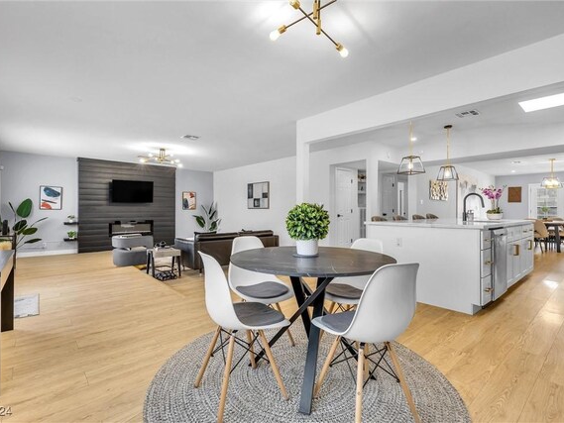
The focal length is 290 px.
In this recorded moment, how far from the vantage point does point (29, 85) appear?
3.00 metres

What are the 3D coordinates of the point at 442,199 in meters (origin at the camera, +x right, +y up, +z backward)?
(4.20, 0.31, -7.85)

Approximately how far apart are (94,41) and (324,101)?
7.62ft

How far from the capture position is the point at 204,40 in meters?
2.24

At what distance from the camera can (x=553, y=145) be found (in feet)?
14.6

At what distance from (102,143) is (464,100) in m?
5.89

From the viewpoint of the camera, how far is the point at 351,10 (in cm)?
193

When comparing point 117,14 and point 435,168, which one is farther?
point 435,168

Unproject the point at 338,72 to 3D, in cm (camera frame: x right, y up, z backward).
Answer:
(53, 131, -279)

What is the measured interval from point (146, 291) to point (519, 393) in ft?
12.1

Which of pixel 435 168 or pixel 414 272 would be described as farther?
pixel 435 168

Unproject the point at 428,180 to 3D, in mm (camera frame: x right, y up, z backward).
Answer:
(3689, 774, -7533)

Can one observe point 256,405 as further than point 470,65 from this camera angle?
No

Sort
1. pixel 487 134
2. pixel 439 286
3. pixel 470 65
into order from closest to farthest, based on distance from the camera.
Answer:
pixel 470 65, pixel 439 286, pixel 487 134

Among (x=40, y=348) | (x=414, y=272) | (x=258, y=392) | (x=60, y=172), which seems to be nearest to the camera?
(x=414, y=272)

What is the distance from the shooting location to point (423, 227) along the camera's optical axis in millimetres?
3389

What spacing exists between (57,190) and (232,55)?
22.2ft

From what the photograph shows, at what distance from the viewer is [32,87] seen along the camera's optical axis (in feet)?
10.00

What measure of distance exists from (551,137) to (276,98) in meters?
4.14

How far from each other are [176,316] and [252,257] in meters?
1.47

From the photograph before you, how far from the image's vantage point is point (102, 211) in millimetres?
7432

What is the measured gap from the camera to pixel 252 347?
191 centimetres

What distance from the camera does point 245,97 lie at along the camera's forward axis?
338cm
